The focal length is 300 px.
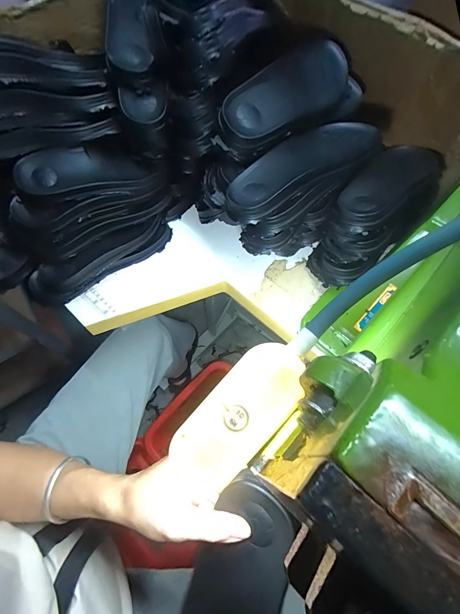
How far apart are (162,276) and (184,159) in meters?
0.215

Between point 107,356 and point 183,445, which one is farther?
point 107,356

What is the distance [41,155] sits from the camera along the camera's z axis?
421 millimetres

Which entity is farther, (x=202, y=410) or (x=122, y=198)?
(x=122, y=198)

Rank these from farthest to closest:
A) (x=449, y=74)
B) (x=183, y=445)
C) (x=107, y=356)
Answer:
1. (x=107, y=356)
2. (x=449, y=74)
3. (x=183, y=445)

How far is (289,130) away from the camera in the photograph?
403 millimetres

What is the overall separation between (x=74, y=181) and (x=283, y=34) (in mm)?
401

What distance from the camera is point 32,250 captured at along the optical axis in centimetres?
45.1

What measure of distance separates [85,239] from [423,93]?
56.4cm

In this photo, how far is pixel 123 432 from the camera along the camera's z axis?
541 mm

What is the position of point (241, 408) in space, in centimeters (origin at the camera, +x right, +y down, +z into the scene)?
(0.5, 4.5, 13.2)

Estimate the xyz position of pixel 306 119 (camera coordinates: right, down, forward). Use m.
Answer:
(0.105, -0.258, 0.411)

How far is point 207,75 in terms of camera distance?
0.373 m

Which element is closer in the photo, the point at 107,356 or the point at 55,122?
the point at 55,122

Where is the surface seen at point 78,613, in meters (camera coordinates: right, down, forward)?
(-0.157, 0.316, 0.309)

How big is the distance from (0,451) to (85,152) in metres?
0.402

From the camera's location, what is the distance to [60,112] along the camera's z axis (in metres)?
0.428

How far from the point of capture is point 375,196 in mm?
400

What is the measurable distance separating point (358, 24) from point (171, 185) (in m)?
0.427

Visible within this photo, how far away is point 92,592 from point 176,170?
0.595m

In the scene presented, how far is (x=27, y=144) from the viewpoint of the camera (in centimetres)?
41.3

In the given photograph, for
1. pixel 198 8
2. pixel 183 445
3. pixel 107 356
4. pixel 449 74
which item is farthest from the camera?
pixel 107 356

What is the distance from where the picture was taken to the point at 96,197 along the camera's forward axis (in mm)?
439
